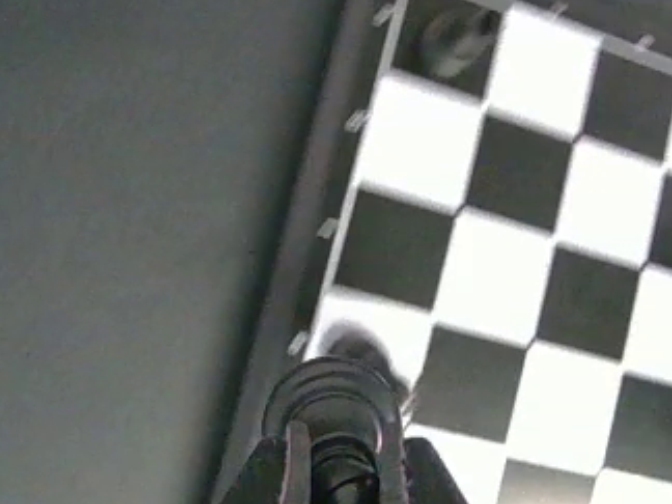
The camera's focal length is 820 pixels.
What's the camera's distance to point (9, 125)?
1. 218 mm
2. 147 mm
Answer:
1
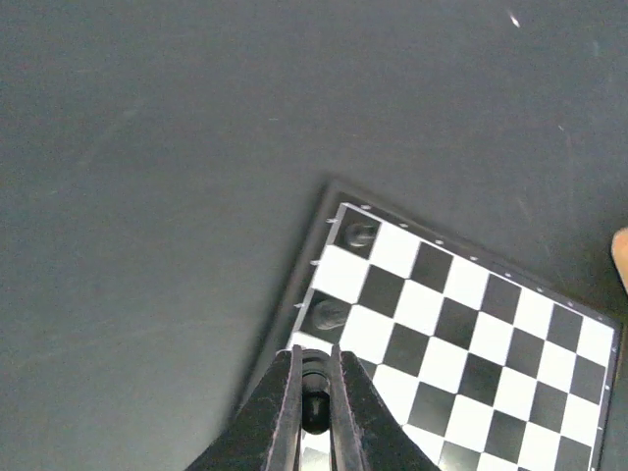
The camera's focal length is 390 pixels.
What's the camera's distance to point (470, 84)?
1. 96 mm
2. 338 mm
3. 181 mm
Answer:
2
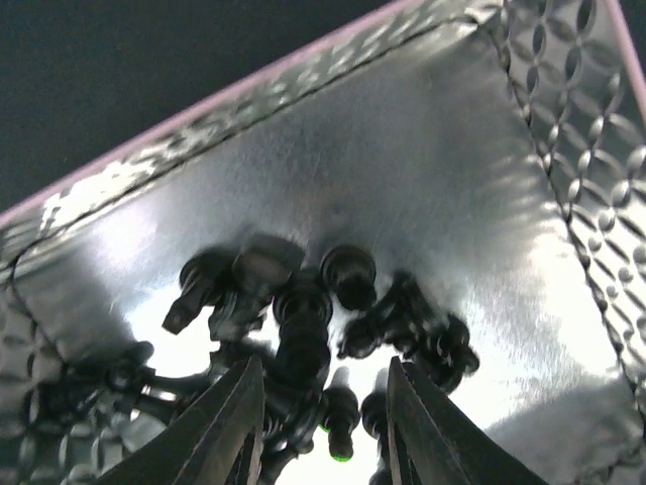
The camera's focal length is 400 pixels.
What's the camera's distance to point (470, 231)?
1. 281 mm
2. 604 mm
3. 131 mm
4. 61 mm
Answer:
3
